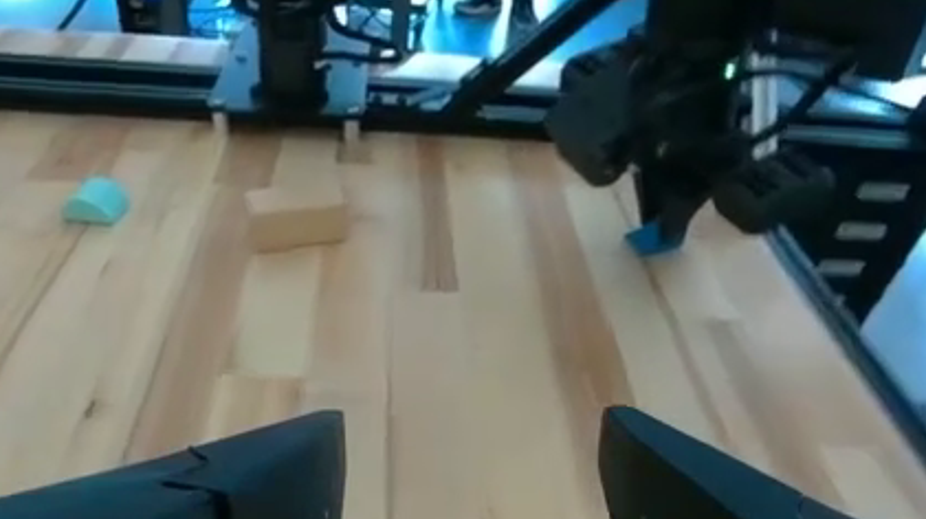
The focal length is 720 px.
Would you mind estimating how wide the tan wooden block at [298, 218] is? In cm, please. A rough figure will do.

4

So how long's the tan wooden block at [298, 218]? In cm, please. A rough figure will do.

6

